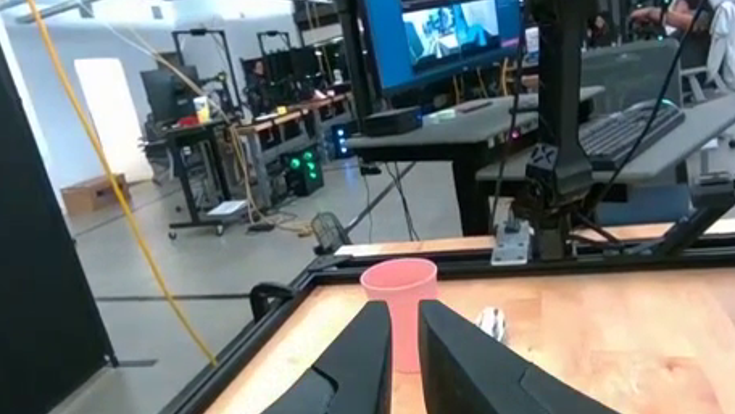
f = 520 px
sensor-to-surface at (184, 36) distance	5.1 metres
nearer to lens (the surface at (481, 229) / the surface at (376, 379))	the surface at (376, 379)
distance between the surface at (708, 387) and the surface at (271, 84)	5.1 metres
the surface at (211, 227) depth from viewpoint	4.9 metres
